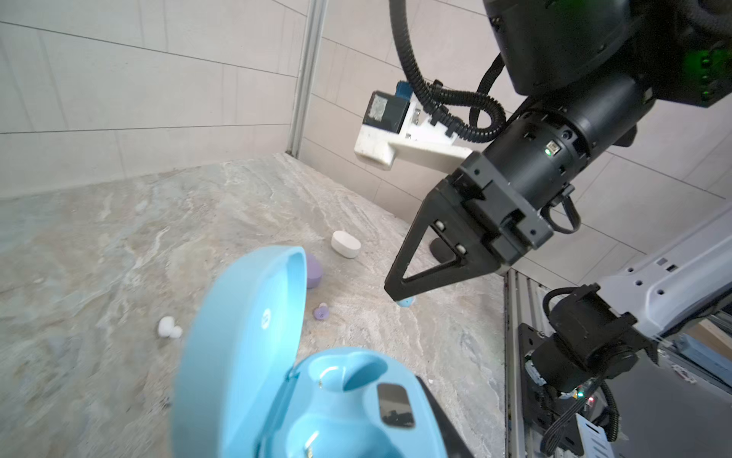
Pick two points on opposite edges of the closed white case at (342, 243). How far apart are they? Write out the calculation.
Physical size ≈ 6.0 cm
Edges: (331, 236), (358, 253)
Apparent size = √((358 - 331)² + (253 - 236)²) = 32 px
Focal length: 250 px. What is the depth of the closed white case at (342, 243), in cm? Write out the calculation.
Distance from the camera = focal length × physical size / apparent size = 250 × 6.0 / 32 = 46.9 cm
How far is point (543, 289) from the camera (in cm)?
62.5
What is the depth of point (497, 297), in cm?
55.1
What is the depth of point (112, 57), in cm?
40.4
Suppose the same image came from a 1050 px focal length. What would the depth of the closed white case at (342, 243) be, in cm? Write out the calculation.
Distance from the camera = focal length × physical size / apparent size = 1050 × 6.0 / 32 = 196.9 cm
